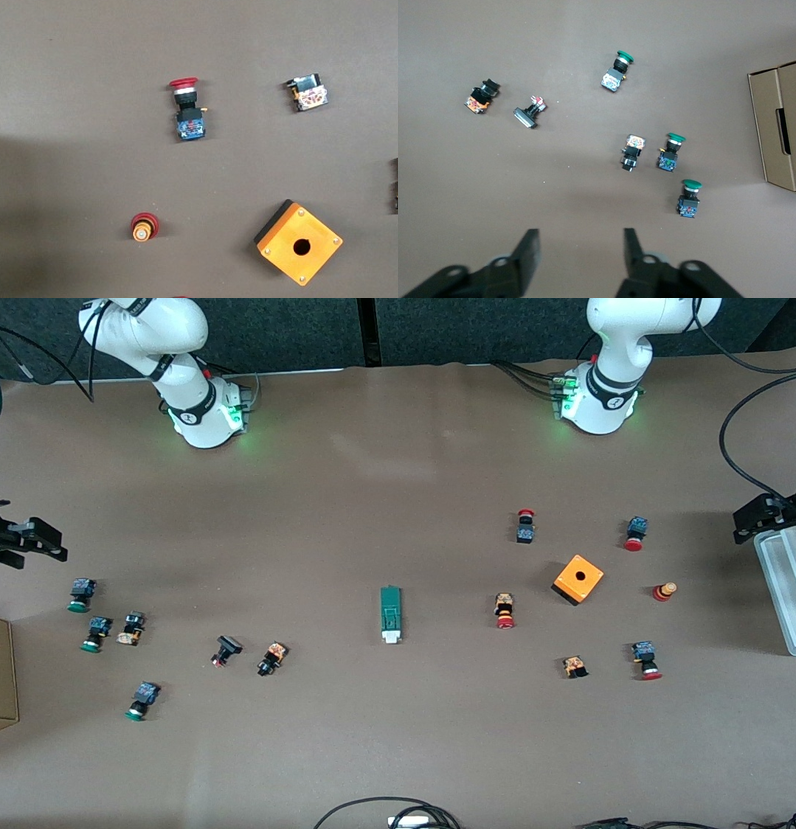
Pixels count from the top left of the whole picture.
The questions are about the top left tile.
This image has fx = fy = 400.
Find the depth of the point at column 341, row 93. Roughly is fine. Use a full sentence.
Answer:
In camera coordinates, the point at column 341, row 93 has a depth of 55 cm.
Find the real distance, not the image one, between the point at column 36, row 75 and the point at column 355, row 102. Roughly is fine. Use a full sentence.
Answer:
Between the point at column 36, row 75 and the point at column 355, row 102, the distance is 43 cm.
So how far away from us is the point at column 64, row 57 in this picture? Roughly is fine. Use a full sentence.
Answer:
Measured from the camera, the point at column 64, row 57 is 54 cm away.
